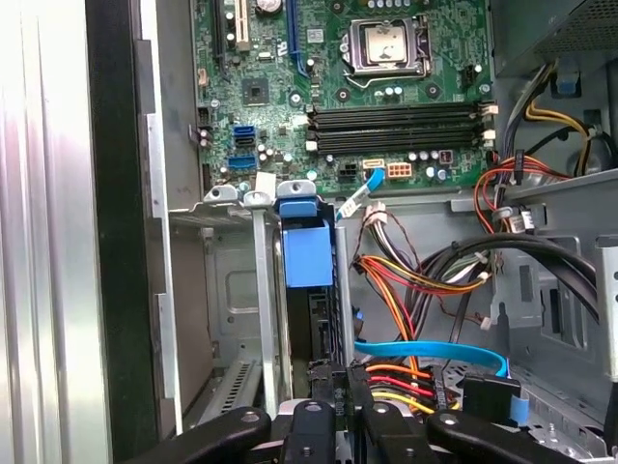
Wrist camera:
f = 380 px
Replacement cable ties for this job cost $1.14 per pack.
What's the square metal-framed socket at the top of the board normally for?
Holding the CPU.
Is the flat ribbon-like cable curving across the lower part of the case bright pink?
No, it's blue.
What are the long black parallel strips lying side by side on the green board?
They're memory (RAM) slots.
What is the depth value of the spot at pixel (309, 253)? (Unit: inches) No need to be exact.
7
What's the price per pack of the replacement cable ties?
$1.14 per pack
